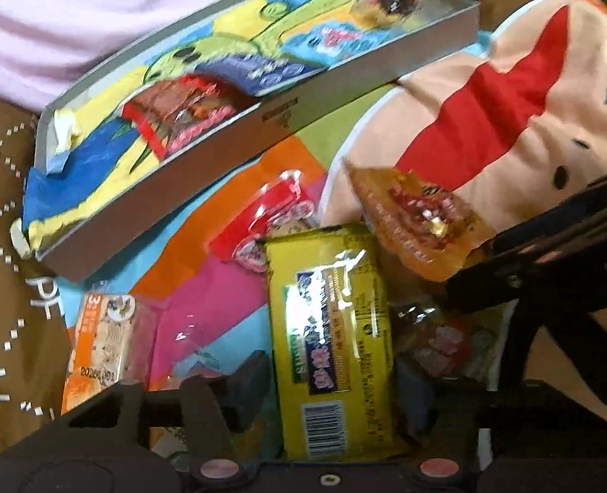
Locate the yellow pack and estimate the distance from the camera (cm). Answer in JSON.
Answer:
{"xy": [334, 351], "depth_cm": 14.7}

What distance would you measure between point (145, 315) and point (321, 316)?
0.085 m

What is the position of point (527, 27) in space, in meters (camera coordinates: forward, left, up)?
(0.228, -0.177, 0.184)

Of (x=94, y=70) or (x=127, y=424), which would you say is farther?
(x=94, y=70)

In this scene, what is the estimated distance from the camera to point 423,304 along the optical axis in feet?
0.576

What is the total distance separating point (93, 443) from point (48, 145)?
1.057ft

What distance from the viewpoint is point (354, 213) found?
200 mm

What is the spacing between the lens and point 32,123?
283 mm

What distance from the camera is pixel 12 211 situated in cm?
21.5

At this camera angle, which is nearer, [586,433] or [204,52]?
[586,433]

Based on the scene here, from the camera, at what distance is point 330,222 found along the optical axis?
19.9 centimetres

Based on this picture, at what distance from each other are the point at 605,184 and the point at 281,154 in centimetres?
18.0

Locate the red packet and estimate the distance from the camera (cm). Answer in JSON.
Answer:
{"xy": [442, 341], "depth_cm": 16.5}

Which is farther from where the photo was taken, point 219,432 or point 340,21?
point 340,21

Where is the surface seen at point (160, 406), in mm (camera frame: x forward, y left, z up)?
(88, 39, -42)

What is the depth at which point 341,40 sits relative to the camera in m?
0.250

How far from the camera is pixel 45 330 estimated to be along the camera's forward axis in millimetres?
195

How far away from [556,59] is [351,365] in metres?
0.268

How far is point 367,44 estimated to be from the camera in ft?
0.785
